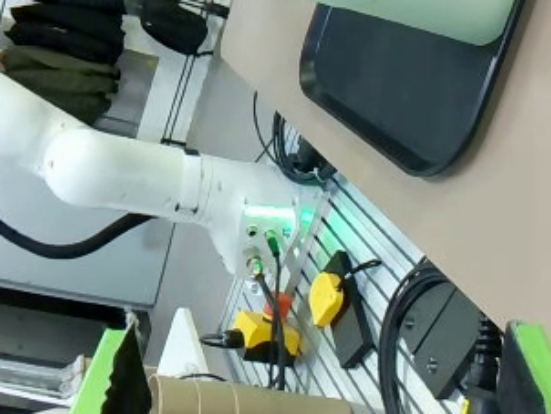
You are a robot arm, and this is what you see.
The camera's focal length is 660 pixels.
What's the distance from my viewpoint to pixel 234,398? No need to be exact. Write numbers in words.
=> seven hundred thirty-five millimetres
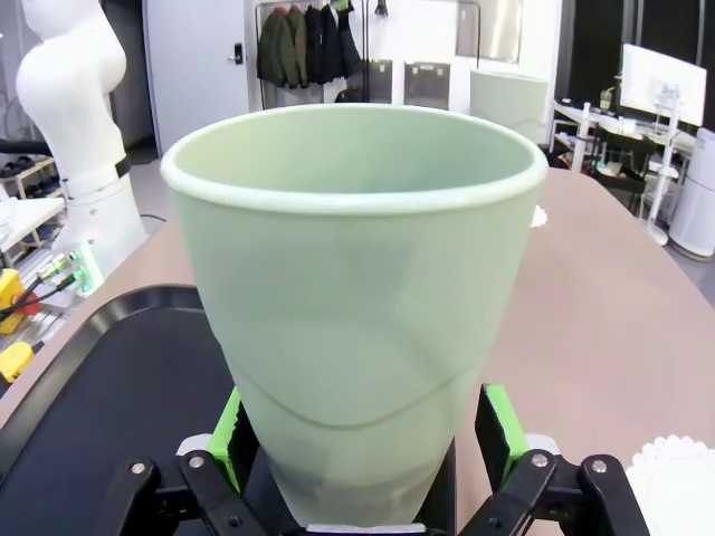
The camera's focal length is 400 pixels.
What's the distance from my viewpoint to the coaster at pixel 682,469? No need to be exact. Write numbers in words.
=> one hundred sixty-one millimetres
